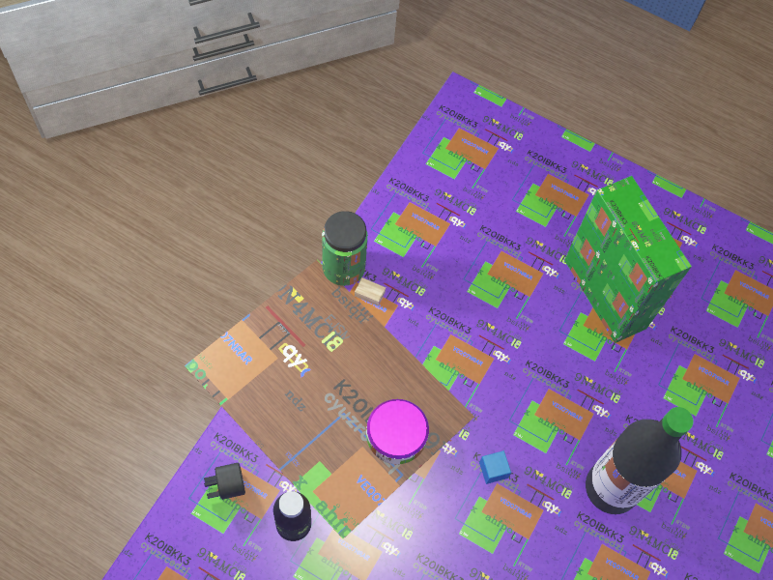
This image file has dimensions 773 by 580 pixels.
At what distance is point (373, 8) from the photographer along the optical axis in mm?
2240

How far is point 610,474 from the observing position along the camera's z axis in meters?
1.324

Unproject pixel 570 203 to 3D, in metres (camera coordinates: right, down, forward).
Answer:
(0.287, -0.135, 1.628)

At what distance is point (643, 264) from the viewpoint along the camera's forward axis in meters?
1.355

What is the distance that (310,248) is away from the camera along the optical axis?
2323 millimetres

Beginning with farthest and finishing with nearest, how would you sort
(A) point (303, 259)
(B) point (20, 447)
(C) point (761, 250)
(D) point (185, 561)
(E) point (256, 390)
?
1. (A) point (303, 259)
2. (B) point (20, 447)
3. (C) point (761, 250)
4. (E) point (256, 390)
5. (D) point (185, 561)

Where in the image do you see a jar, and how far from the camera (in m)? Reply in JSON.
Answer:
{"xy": [344, 247], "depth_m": 1.436}

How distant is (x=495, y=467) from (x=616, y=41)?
1.539 metres

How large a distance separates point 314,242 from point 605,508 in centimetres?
110.1

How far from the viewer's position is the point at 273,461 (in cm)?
142.9

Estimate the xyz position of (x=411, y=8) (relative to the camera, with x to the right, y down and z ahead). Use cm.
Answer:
(6.2, -70.6, 262.2)

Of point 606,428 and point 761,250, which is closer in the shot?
point 606,428

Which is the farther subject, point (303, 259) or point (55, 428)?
point (303, 259)

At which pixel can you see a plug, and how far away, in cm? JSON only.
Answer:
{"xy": [226, 481], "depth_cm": 137.3}

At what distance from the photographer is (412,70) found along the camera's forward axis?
2542 mm

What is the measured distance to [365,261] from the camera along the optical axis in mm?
1525

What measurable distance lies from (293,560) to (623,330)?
559 millimetres

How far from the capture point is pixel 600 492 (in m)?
1.383

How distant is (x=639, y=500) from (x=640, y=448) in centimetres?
15.1
